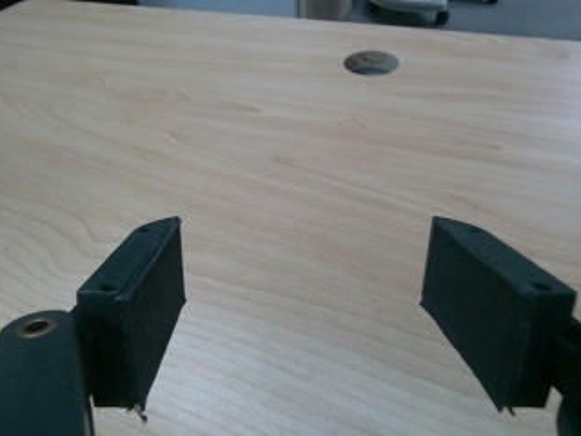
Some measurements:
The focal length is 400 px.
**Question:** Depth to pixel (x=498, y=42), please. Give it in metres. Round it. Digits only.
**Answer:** 0.37

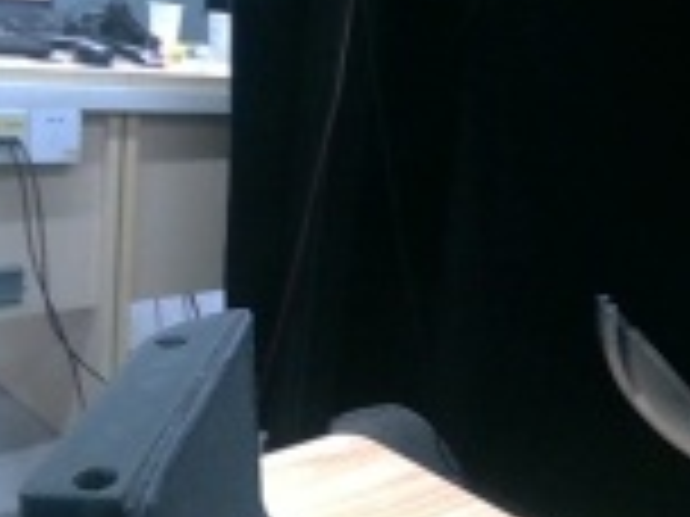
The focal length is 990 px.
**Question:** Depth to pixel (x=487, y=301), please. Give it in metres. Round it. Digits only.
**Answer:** 1.56

